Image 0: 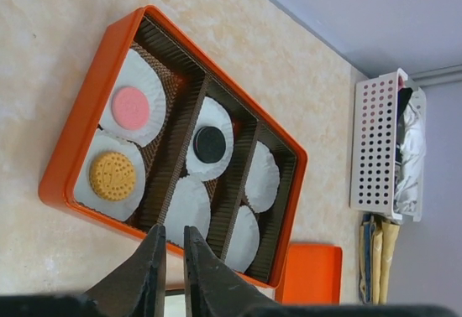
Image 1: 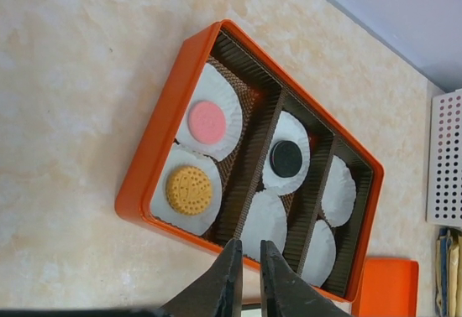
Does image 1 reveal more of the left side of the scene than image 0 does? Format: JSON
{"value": "yes"}
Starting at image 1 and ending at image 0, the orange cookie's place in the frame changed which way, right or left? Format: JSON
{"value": "left"}
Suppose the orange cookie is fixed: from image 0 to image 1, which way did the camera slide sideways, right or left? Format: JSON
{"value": "left"}
